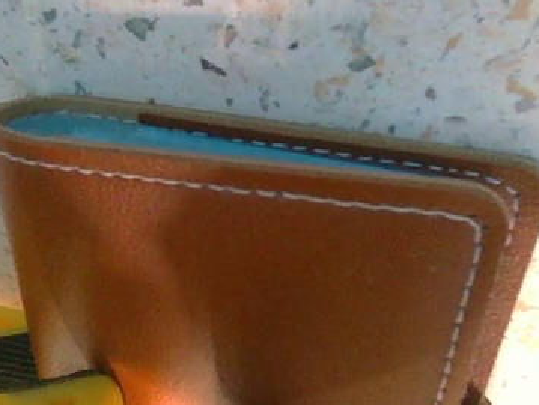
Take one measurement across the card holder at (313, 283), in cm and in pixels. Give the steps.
Physical size ≈ 7.6 cm
Opposite edges: (14, 252), (505, 327)
Size in pixels = √((505 − 14)² + (327 − 252)²) = 497 px
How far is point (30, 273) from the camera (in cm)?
9.5
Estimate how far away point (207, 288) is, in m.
0.083
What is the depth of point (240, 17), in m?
0.080
